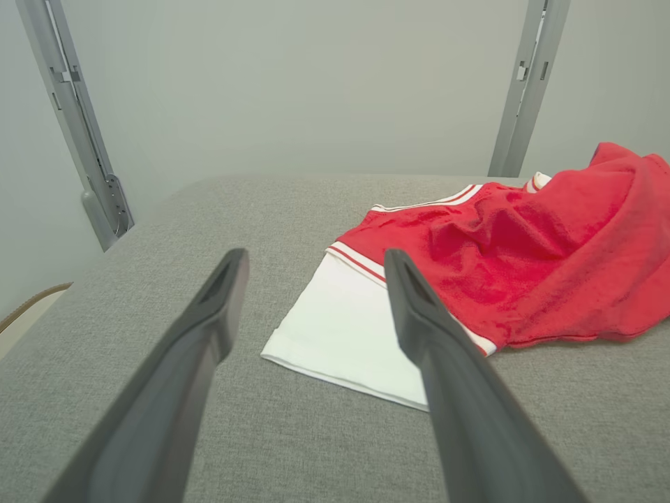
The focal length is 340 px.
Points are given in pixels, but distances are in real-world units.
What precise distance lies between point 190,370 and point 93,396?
22.0 centimetres

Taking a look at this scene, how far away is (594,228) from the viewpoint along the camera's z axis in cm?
27.9

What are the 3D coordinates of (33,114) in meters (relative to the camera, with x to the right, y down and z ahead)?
(-0.583, -0.265, 0.588)

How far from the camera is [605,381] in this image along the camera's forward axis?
0.236 m

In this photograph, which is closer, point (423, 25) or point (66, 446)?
point (66, 446)

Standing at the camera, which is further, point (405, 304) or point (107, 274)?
point (107, 274)

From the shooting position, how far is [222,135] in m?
0.800

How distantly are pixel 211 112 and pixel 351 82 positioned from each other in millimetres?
333

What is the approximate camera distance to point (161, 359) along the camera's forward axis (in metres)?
0.064

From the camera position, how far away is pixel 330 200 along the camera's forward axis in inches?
17.15

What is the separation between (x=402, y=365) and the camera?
240 millimetres

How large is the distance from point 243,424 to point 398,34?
29.23 inches

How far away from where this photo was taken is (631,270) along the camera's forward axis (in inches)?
10.48

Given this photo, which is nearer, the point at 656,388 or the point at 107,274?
the point at 656,388

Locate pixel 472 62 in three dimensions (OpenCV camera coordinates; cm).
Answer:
(28.2, -38.9, 70.4)

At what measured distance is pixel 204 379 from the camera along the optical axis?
7.1cm

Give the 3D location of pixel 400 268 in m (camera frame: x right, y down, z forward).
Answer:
(0.018, 0.005, 0.098)

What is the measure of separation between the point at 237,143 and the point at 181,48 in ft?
0.762

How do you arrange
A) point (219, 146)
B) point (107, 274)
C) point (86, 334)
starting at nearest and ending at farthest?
point (86, 334), point (107, 274), point (219, 146)

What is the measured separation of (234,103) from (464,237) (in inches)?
26.14

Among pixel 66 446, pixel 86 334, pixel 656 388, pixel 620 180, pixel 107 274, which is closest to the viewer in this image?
pixel 66 446

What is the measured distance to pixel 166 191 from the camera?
2.914ft

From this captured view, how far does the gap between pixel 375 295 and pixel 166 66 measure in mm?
745
